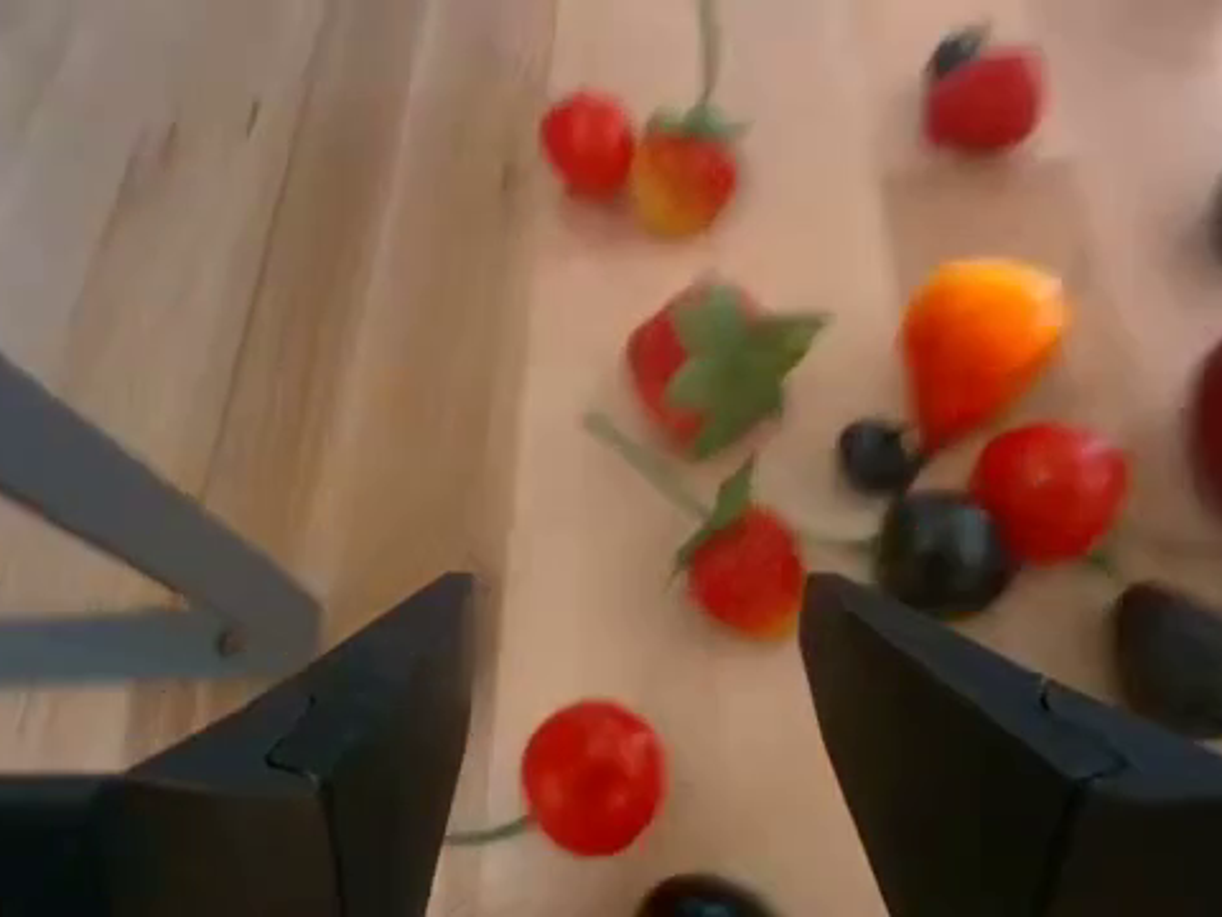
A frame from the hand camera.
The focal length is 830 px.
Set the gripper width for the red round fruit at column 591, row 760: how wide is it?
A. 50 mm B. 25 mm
B.
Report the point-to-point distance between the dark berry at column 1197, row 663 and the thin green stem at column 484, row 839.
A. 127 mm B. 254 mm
A.
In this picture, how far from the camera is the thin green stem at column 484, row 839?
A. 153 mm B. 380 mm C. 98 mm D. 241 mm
A.
